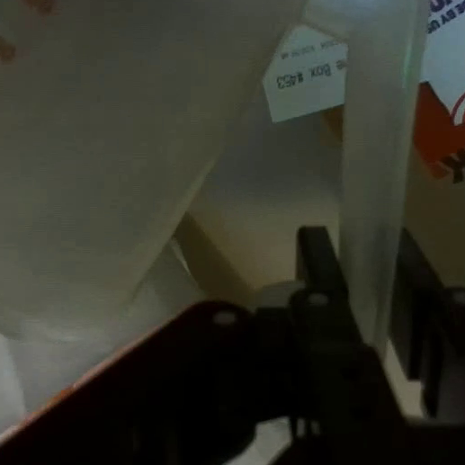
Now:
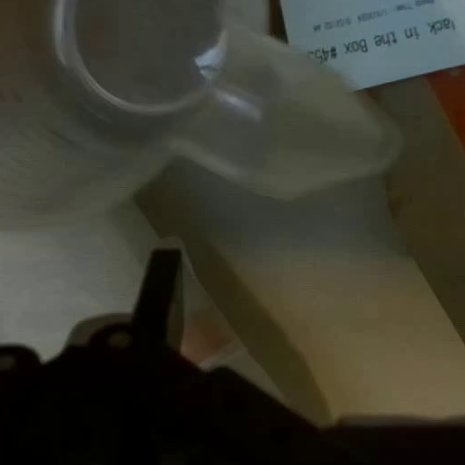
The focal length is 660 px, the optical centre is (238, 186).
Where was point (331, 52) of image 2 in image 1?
[299, 75]
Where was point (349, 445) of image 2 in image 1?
on the gripper
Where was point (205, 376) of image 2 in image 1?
on the gripper
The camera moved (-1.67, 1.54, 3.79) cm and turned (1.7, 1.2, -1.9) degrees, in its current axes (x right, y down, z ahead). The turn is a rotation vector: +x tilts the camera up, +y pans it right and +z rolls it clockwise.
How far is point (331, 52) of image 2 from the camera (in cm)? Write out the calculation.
Same point in image 1: (299, 75)
Lens distortion: small
Without the rotation = (299, 75) rotated by (-1.7, -1.2, 1.9) degrees = (288, 97)
Disparity in y = 97 - 52 = 45 px
Pixels from centre = 97 - 186 = -89 px
Depth = (focal length * move down - pixels from centre * move ahead) / disparity = (660 * 1.54 - (-89) * 3.79) / 45 = (1016.4 - (-337.31)) / 45 = 1353.71 / 45 = 30.1 cm
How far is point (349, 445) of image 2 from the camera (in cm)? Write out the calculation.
Same point in image 1: it moves with the camera, so can't triangulate
Estimated depth: about 8.4 cm
